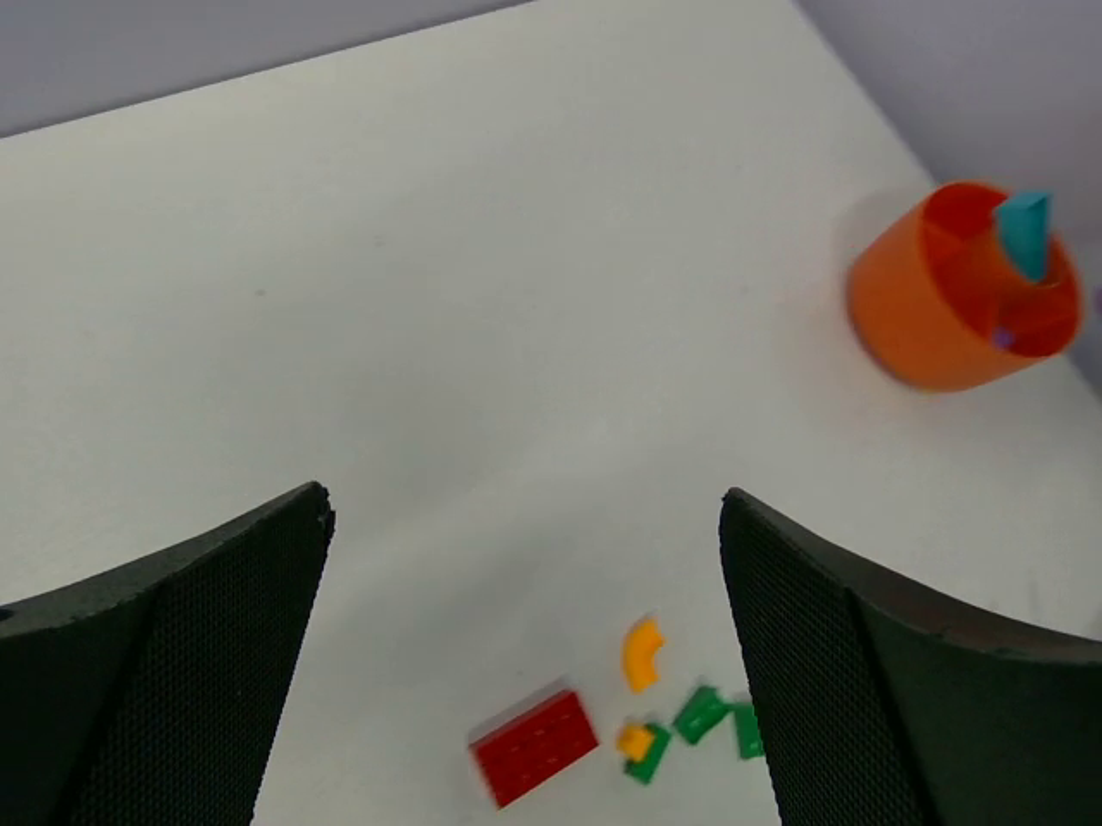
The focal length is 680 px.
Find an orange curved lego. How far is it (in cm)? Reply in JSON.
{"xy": [644, 637], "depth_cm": 40.8}
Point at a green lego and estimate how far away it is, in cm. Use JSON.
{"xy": [701, 713], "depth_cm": 40.0}
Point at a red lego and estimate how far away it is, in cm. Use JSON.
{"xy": [541, 740], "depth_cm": 35.8}
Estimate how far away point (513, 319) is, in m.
0.45
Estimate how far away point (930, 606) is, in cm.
8.3
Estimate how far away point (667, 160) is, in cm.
54.3
